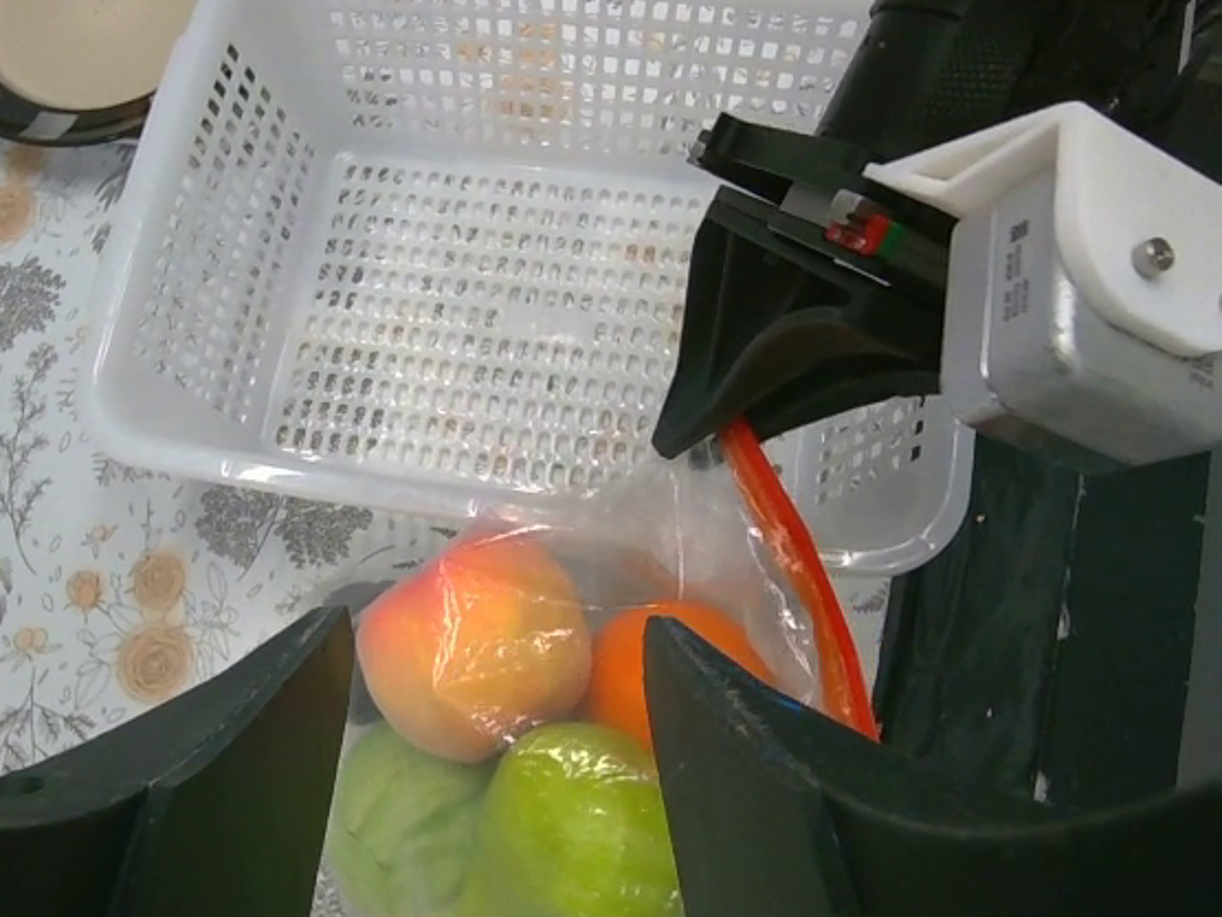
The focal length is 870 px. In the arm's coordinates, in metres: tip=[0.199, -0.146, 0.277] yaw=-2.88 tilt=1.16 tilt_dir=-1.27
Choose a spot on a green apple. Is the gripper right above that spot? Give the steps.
Green apple: at (570, 885)
Spot straight below the gripper: (532, 699)
Offset right in the picture ~ 0.011 m
Offset up in the picture ~ -0.053 m
Picture right, in the arm's axes = (cos(yaw), sin(yaw)) = (cos(-2.88), sin(-2.88)) = (-0.966, -0.259)
Picture up, in the arm's axes = (-sin(yaw), cos(yaw)) = (0.259, -0.966)
Move = offset right * picture right + offset up * picture up = 0.011 * (-0.966, -0.259) + (-0.053) * (0.259, -0.966) = (-0.024, 0.048) m
New position = tip + move = (0.199, -0.146) + (-0.024, 0.048) = (0.175, -0.098) m
Distance to move = sqrt((-0.024)**2 + 0.048**2) = 0.054 m
Lined up (within 0.02 m)? 0.054 >= 0.02, so no
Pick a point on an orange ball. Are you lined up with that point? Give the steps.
Orange ball: at (618, 652)
Spot straight below the gripper: (532, 699)
Offset right in the picture ~ 0.027 m
Offset up in the picture ~ 0.017 m
Picture right, in the arm's axes = (cos(yaw), sin(yaw)) = (cos(-2.88), sin(-2.88)) = (-0.966, -0.259)
Picture up, in the arm's axes = (-sin(yaw), cos(yaw)) = (0.259, -0.966)
Move = offset right * picture right + offset up * picture up = 0.027 * (-0.966, -0.259) + 0.017 * (0.259, -0.966) = (-0.022, -0.023) m
New position = tip + move = (0.199, -0.146) + (-0.022, -0.023) = (0.177, -0.169) m
Distance to move = sqrt((-0.022)**2 + (-0.023)**2) = 0.032 m
Lined up (within 0.02 m)? 0.032 >= 0.02, so no
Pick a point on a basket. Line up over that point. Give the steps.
Basket: at (398, 251)
Spot straight below the gripper: (532, 699)
Offset right in the picture ~ -0.080 m
Offset up in the picture ~ 0.250 m
Picture right, in the arm's axes = (cos(yaw), sin(yaw)) = (cos(-2.88), sin(-2.88)) = (-0.966, -0.259)
Picture up, in the arm's axes = (-sin(yaw), cos(yaw)) = (0.259, -0.966)
Move = offset right * picture right + offset up * picture up = -0.080 * (-0.966, -0.259) + 0.250 * (0.259, -0.966) = (0.142, -0.221) m
New position = tip + move = (0.199, -0.146) + (0.142, -0.221) = (0.341, -0.367) m
Distance to move = sqrt(0.142**2 + (-0.221)**2) = 0.263 m
Lined up already (within 0.02 m)? 0.263 >= 0.02, so no
